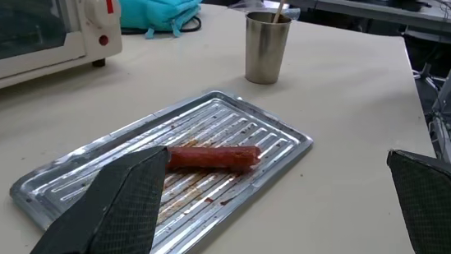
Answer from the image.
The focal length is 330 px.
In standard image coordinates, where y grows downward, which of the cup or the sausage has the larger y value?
the sausage

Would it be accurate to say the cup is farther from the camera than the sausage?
yes

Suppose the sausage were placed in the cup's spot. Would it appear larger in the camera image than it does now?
no

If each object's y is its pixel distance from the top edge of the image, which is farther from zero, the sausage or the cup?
the sausage

